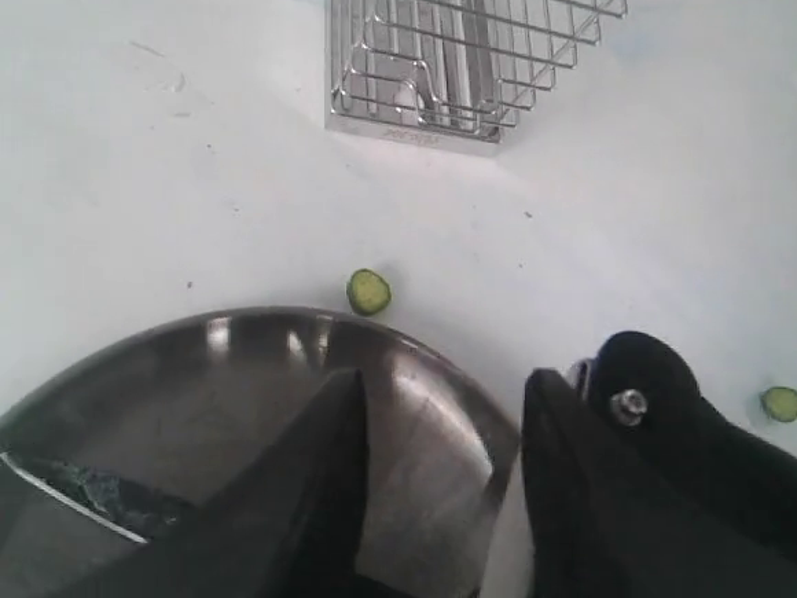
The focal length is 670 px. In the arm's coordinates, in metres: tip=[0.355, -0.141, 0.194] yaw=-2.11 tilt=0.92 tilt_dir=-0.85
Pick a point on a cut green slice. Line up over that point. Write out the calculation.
Cut green slice: at (370, 290)
Spot straight below the gripper: (267, 524)
Error right in the image ≈ 0.032 m
Error up in the image ≈ 0.100 m
Image right, in the arm's axes = (cos(yaw), sin(yaw)) = (cos(-2.11), sin(-2.11)) = (-0.513, -0.858)
Image up, in the arm's axes = (-sin(yaw), cos(yaw)) = (0.858, -0.513)
Move = error right · image right + error up · image up = 0.032 · (-0.513, -0.858) + 0.100 · (0.858, -0.513) = (0.069, -0.079) m
New position = tip + move = (0.355, -0.141) + (0.069, -0.079) = (0.424, -0.220) m
Distance to move = √(0.069² + (-0.079)²) = 0.105 m
Already lined up (within 0.02 m)? 0.105 ≥ 0.02, so no
